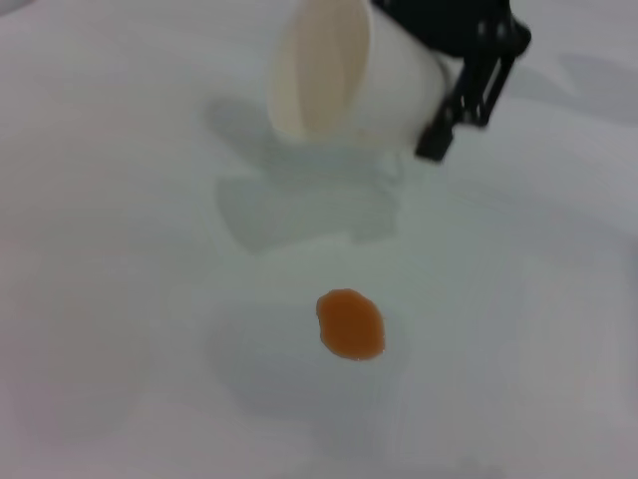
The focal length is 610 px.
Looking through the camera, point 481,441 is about 0.29 metres away.
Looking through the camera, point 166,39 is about 0.52 metres away.
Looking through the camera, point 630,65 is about 0.61 metres away.
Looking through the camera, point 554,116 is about 0.52 metres away.
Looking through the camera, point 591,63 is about 0.60 metres away.
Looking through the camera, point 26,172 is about 0.37 metres away.
